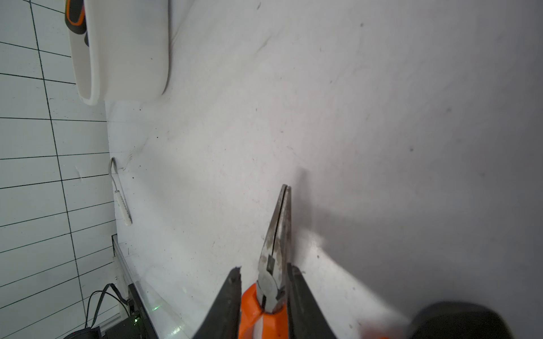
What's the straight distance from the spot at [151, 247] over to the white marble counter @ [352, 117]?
36.6 cm.

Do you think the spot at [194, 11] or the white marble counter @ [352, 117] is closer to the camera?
The white marble counter @ [352, 117].

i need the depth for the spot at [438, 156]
6.7 cm.

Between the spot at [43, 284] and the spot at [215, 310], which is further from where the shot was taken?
The spot at [43, 284].

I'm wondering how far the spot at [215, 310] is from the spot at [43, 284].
76.7 cm.

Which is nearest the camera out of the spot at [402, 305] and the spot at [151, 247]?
The spot at [402, 305].

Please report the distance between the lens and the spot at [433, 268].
7.2 cm.

